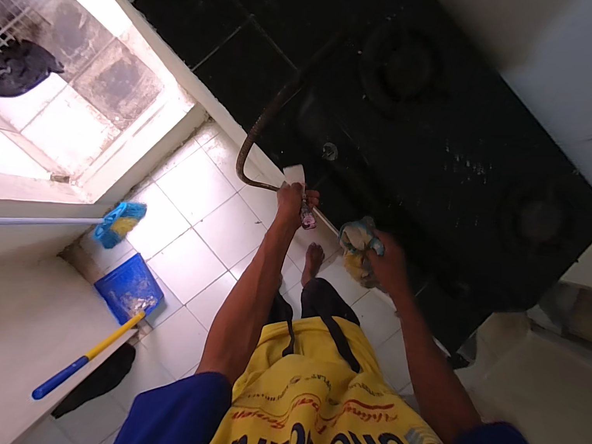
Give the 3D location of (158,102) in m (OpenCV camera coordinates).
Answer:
(-0.635, -0.547, 1.158)

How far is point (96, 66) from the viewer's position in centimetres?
113.4

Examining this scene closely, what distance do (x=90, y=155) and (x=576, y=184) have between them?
1.694m

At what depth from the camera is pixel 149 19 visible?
58.4 centimetres

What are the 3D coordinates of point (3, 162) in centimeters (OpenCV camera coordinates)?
(-119.7, -24.4, 102.8)

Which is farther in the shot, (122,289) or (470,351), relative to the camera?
(470,351)

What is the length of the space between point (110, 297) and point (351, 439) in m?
1.490

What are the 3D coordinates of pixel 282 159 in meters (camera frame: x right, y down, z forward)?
(-0.035, -0.157, 0.636)

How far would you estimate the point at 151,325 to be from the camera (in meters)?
1.352

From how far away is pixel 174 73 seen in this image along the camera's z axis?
109.7 centimetres

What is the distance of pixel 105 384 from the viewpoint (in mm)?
1287

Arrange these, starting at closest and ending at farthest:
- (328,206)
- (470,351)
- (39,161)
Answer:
(328,206)
(39,161)
(470,351)

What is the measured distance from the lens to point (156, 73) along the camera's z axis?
3.786 ft

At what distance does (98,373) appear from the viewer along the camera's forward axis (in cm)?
124.1

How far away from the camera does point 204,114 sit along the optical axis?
127.1 centimetres

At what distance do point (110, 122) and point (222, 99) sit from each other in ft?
2.837

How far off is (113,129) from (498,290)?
1.551 m

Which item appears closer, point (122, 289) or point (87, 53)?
point (87, 53)

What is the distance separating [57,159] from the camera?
1.134 m

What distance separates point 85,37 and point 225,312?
4.849 ft

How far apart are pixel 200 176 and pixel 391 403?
1.292m

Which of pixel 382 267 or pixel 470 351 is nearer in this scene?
pixel 382 267

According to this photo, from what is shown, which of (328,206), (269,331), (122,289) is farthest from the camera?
(122,289)
